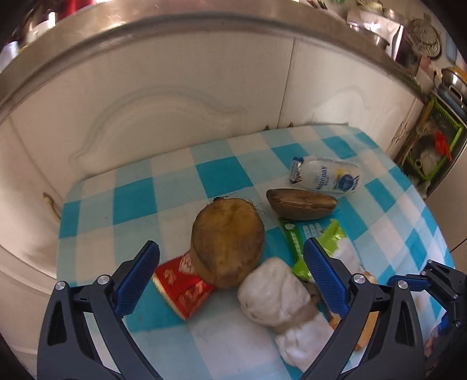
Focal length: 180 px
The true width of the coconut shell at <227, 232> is 2 inches.
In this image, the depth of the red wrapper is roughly 5 inches.
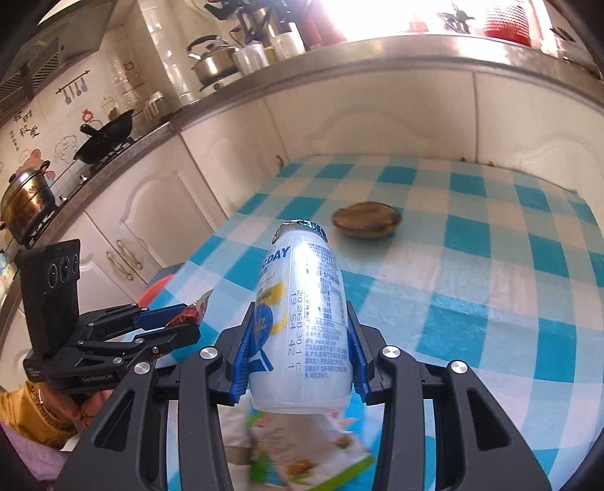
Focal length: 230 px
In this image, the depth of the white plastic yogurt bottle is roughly 3 inches.
